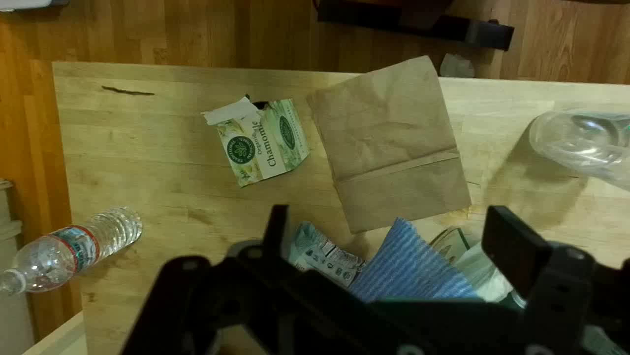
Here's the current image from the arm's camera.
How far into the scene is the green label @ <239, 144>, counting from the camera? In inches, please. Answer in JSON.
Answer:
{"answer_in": 15.7}
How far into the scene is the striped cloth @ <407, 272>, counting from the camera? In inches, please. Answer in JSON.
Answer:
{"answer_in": 12.5}
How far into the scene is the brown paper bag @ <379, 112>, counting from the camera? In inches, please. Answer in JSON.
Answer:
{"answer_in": 18.7}
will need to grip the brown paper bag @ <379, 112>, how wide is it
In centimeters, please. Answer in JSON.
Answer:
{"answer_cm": 16.5}
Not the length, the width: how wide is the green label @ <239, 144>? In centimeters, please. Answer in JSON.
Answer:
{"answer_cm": 3.2}
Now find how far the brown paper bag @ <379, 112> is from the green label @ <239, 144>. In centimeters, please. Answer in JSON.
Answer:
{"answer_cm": 19.1}
